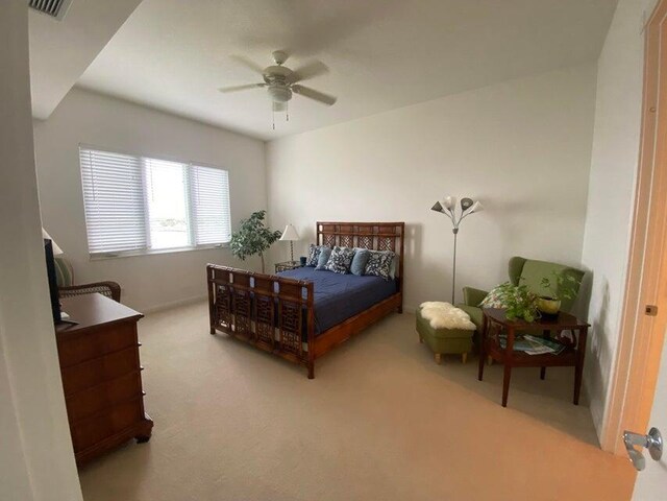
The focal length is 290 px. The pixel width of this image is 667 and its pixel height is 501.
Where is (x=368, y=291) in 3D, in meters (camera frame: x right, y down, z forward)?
(0.41, 0.49, 3.39)

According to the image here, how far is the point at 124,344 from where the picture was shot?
1.73 m

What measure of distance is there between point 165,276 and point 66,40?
312 cm

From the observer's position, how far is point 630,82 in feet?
5.79

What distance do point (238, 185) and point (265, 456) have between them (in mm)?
4518

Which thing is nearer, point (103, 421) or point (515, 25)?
point (103, 421)

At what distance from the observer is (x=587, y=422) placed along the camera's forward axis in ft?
6.50

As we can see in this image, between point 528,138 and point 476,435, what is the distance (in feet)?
9.78

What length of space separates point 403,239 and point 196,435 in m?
3.19

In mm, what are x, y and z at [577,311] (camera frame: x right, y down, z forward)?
(2439, 609, 2859)

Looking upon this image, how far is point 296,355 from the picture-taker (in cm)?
264

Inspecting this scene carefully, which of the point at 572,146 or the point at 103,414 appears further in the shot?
the point at 572,146

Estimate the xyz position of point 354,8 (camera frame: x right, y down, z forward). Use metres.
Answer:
(0.15, -1.74, 2.06)

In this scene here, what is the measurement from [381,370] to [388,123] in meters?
3.25

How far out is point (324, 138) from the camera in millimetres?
4777

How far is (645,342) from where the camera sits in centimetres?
157

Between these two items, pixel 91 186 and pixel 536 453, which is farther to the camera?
pixel 91 186

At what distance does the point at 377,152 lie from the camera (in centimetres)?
422

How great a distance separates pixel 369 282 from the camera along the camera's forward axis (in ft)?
11.5

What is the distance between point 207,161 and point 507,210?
4467 mm

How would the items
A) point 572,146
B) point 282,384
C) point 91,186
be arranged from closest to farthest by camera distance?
1. point 282,384
2. point 572,146
3. point 91,186

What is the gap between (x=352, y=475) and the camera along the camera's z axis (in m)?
1.61

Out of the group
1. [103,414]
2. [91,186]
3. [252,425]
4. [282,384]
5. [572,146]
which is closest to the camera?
[103,414]
